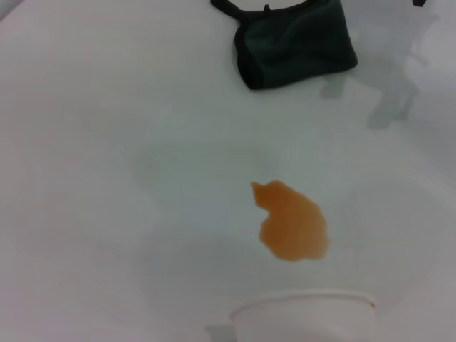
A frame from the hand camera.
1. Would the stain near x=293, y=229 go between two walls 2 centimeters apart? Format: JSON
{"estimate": false}
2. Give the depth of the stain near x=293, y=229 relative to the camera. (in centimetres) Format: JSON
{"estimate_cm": 30.0}
